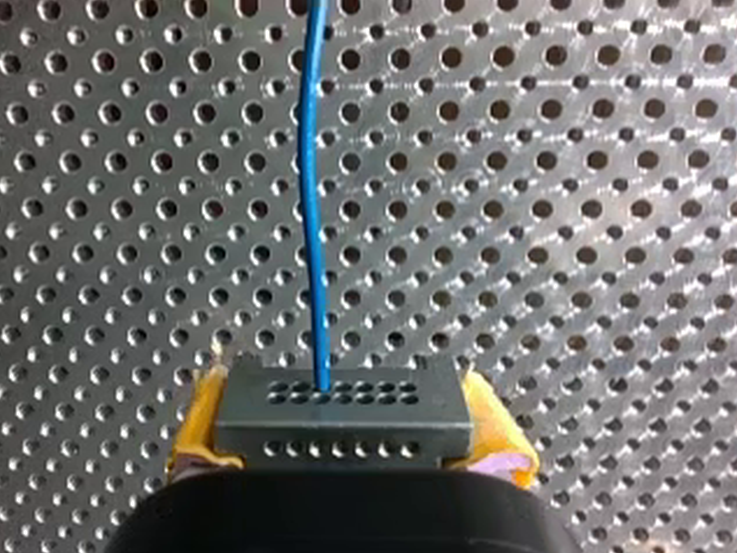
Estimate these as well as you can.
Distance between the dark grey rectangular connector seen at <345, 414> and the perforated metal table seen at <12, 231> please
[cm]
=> About 26 cm.
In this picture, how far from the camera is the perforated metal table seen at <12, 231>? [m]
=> About 0.31 m.
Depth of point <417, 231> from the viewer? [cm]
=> About 31 cm.
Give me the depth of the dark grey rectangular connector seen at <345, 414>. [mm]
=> About 108 mm.
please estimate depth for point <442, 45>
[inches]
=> About 11 in.
